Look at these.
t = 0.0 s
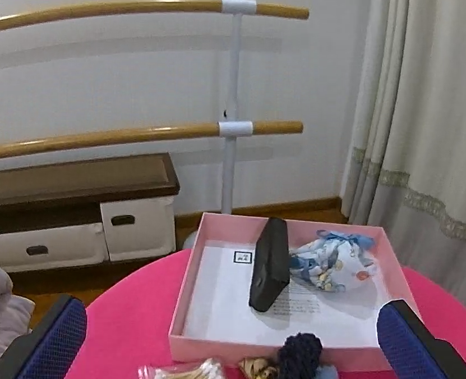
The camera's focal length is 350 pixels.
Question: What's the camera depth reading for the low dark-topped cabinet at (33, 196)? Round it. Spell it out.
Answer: Forty-seven inches.

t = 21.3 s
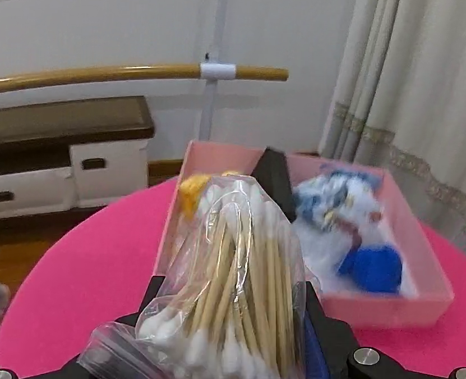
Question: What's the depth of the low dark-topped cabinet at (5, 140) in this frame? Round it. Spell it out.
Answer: Forty-three inches.

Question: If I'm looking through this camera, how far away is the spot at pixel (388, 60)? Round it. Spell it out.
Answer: Fifty-one inches.

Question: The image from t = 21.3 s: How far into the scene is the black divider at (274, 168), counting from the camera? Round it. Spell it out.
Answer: Eighteen inches.

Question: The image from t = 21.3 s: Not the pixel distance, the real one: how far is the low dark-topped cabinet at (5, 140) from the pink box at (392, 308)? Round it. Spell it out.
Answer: Fifty-one inches.

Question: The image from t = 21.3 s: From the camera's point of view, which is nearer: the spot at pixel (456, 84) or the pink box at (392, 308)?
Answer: The pink box at (392, 308).

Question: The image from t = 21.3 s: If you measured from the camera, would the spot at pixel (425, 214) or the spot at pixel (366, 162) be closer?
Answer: The spot at pixel (425, 214).

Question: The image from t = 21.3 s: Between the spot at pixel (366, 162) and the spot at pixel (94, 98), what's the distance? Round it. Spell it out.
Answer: Fifty inches.

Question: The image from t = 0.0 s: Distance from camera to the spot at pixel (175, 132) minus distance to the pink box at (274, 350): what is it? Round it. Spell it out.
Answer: Thirty-six inches.

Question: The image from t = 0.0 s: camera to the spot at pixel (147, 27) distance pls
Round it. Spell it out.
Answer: Fifty-one inches.

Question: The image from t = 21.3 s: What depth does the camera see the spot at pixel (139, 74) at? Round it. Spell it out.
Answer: Forty-five inches.

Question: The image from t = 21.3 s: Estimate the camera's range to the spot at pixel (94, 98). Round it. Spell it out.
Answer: Fifty-six inches.

